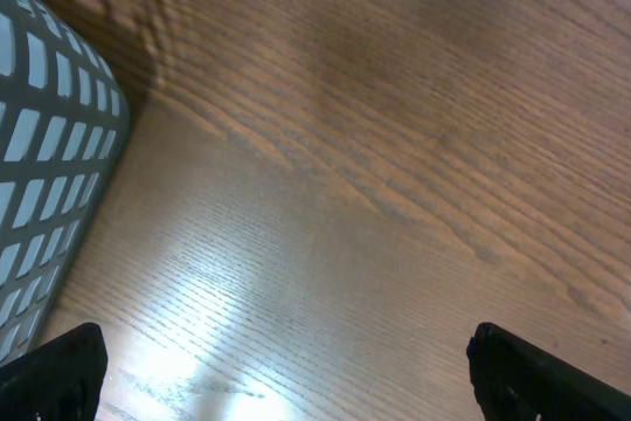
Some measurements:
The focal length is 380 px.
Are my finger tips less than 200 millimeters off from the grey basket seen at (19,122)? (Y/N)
Y
